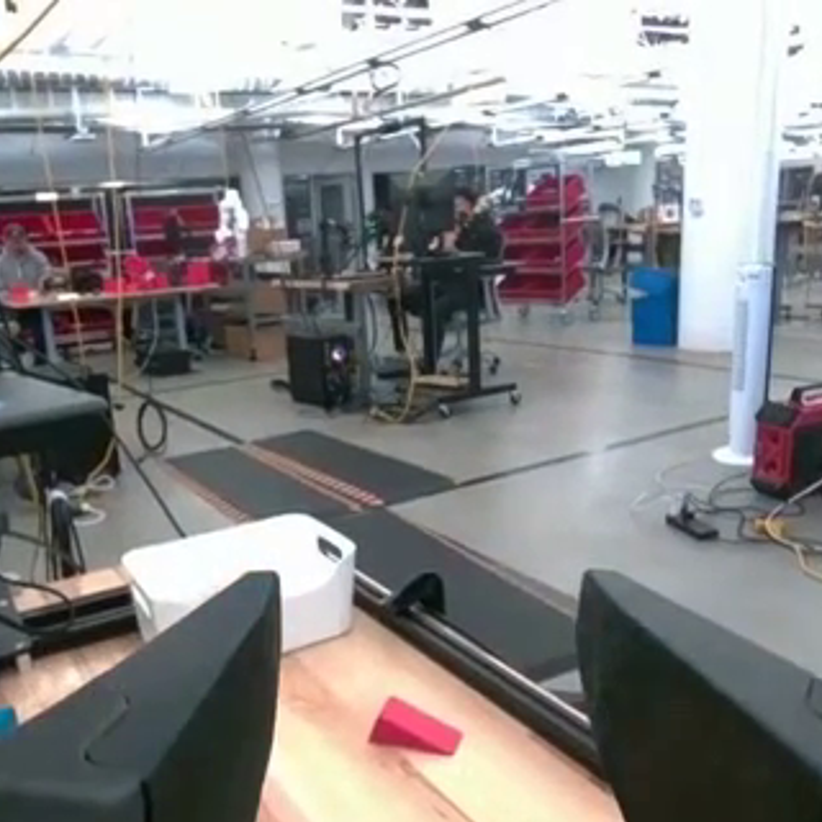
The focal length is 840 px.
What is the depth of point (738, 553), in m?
2.989
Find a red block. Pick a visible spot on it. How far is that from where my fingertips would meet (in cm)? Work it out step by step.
Where the fingertips would meet: pixel (433, 609), depth: about 10.9 cm
Red block: pixel (407, 730), depth: about 61.0 cm
Ahead = object depth - fingertip depth = 61.0 - 10.9 = 50.1 cm
Right of the fingertips: about 2.9 cm
Down from the fingertips: about 17.5 cm
Distance = sqrt(ahead^2 + right^2 + down^2) = sqrt(50.1^2 + 2.9^2 + 17.5^2) = 53.1 cm
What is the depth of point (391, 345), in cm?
566.8
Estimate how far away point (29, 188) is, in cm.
538.3
